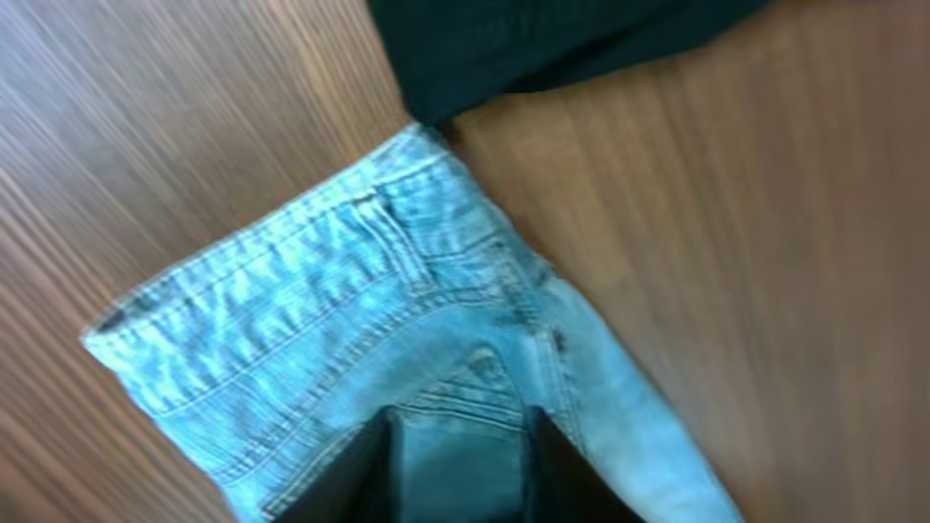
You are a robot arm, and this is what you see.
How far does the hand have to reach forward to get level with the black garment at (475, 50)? 9.3 cm.
